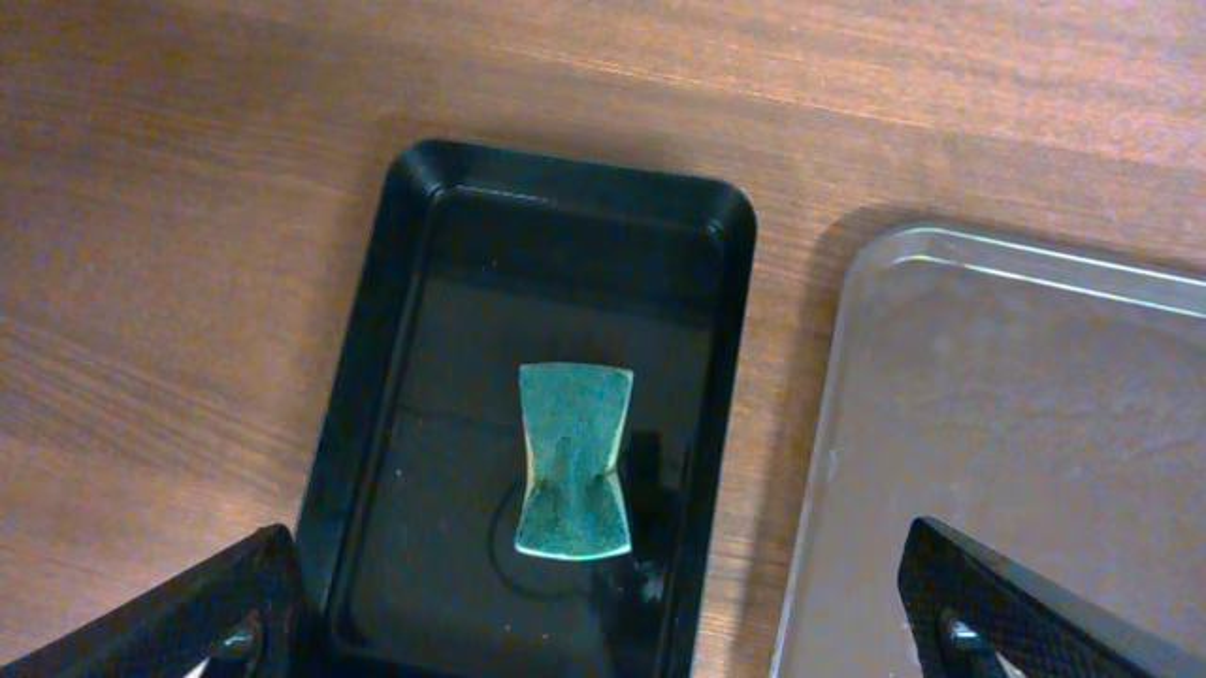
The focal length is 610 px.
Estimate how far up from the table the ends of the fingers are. About 22.5 cm
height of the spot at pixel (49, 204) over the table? About 0.0 cm
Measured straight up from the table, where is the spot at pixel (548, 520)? About 3.0 cm
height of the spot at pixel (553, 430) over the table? About 3.0 cm
